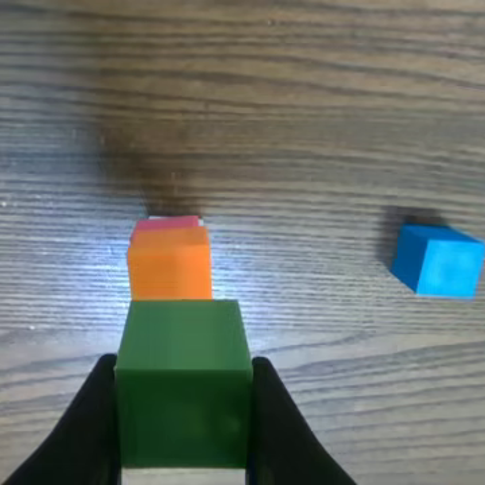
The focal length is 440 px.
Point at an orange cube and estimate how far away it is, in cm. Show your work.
Location: (170, 264)
Opposite edges: (128, 265), (209, 262)
Apparent size = √((209 - 128)² + (265 - 262)²) = 81 px
True size ≈ 2.6 cm
Distance = focal length × true size / apparent size = 440 × 2.6 / 81 = 14.1 cm
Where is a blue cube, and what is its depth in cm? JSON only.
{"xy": [438, 259], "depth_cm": 19.1}
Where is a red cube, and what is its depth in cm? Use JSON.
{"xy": [166, 222], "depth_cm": 17.5}
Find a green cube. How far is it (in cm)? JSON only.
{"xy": [182, 380], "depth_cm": 8.7}
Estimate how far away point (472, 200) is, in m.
0.21
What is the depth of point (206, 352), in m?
0.09
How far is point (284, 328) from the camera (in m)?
0.23
